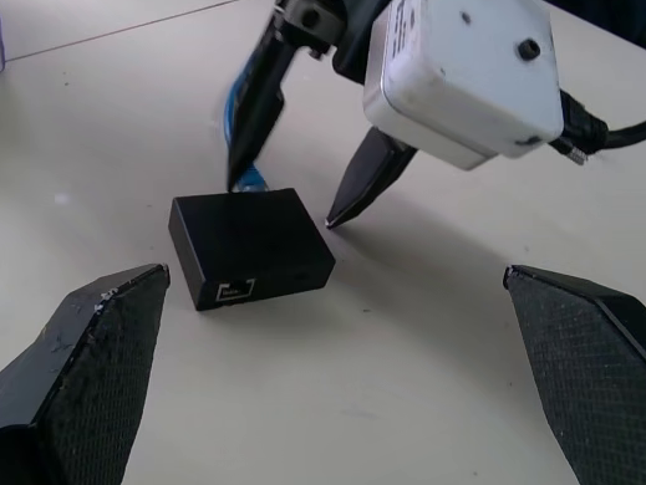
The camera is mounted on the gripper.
Input: 30 cm: is point [366, 402] farther than that from the camera? Return JSON.
Output: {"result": false}
Input: 9.3 cm: is point [154, 241] farther than that from the camera? Return JSON.
Output: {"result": true}
Input: 20 cm: is point [497, 64] farther than that from the camera? Return JSON.
Output: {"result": false}
Input: 6 cm: is point [537, 122] farther than that from the camera? Return JSON.
Output: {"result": true}
Input: 10 cm: is point [65, 72] farther than that from the camera? Return JSON.
Output: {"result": true}
Input: 33 cm: is point [125, 246] farther than that from the camera? Return JSON.
Output: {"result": false}
Input: Give me the range from the camera to point [289, 235]. I need it in cm. Return JSON.
Output: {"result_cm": 20.5}
